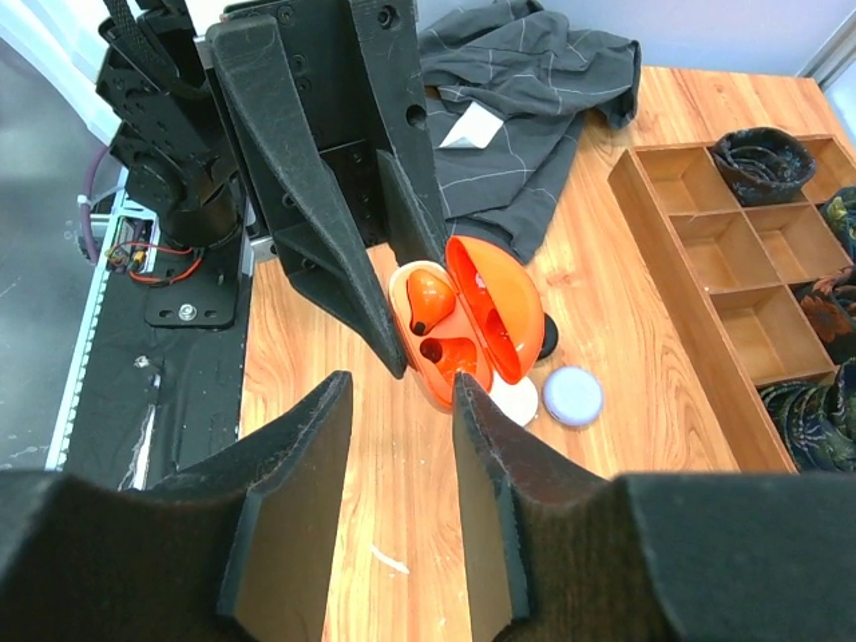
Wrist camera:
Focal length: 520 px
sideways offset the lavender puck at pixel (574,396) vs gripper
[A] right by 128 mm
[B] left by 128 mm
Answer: [A] right by 128 mm
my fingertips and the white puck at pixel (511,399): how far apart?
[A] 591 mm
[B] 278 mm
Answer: [B] 278 mm
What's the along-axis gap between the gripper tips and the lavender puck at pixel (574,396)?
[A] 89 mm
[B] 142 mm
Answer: [B] 142 mm
